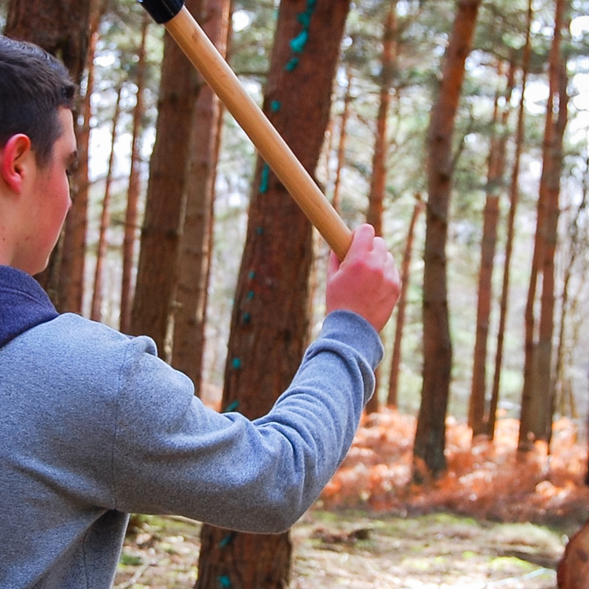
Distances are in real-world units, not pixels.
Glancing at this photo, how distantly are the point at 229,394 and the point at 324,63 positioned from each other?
190 cm

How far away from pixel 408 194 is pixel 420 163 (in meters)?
1.12

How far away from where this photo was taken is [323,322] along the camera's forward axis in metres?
1.64

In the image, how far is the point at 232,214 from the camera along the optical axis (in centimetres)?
2946

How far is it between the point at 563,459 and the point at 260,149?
619 inches

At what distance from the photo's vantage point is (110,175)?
20.0 metres

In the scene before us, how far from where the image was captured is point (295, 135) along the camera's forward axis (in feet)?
17.4

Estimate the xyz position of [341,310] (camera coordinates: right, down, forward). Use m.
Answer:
(0.08, 0.03, 1.60)

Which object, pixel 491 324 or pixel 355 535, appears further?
pixel 491 324

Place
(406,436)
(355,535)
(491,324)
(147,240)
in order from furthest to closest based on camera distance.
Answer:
(491,324)
(406,436)
(355,535)
(147,240)

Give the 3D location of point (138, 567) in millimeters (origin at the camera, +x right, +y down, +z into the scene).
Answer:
(-1128, 1972, 7007)

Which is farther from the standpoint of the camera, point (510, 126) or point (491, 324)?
point (491, 324)

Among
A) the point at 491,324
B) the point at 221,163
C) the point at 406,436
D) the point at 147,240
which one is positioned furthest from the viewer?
the point at 491,324

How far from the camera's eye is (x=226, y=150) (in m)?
27.0

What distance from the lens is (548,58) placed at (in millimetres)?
17317

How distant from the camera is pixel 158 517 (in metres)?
9.40

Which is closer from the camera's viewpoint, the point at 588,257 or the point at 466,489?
the point at 466,489

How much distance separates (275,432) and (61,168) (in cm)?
52

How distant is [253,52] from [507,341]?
32400 mm

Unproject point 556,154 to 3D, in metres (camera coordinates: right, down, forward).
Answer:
(4.24, -2.26, 15.79)

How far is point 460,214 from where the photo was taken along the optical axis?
2381cm

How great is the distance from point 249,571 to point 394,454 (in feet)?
39.4

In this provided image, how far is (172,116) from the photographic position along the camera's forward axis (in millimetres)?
7370
